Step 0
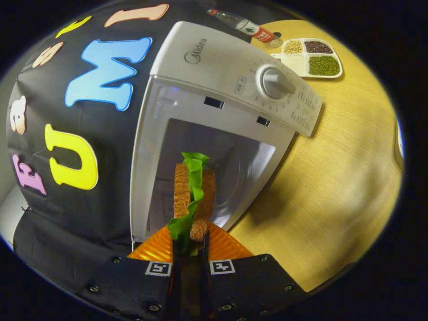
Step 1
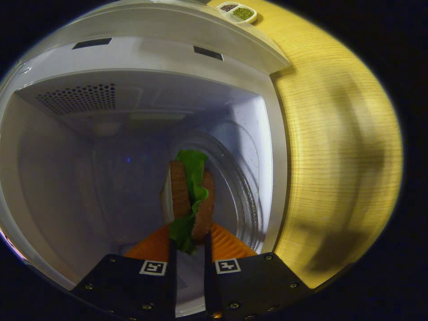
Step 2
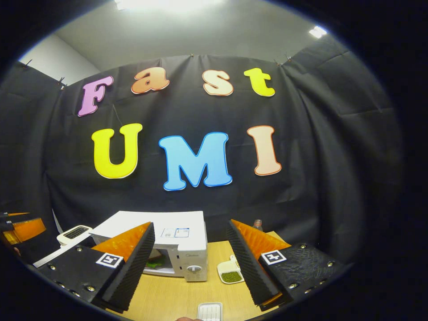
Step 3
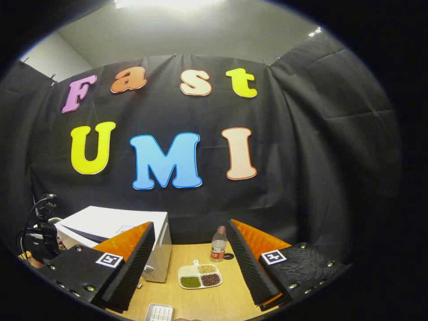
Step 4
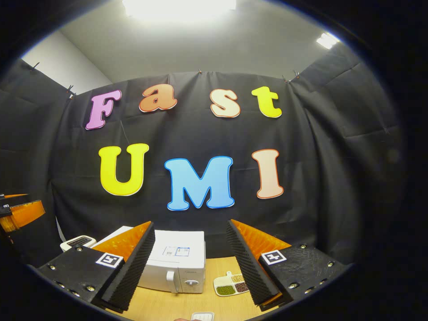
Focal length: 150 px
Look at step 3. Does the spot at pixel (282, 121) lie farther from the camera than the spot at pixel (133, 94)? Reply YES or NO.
YES

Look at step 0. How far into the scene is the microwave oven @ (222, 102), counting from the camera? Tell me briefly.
Approximately 13.7 centimeters.

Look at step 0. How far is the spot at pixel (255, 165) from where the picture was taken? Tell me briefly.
27.0 centimeters.

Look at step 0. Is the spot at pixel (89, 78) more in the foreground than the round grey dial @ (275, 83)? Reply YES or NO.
NO

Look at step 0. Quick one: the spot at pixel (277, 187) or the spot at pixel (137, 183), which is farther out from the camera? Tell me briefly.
I think the spot at pixel (277, 187).

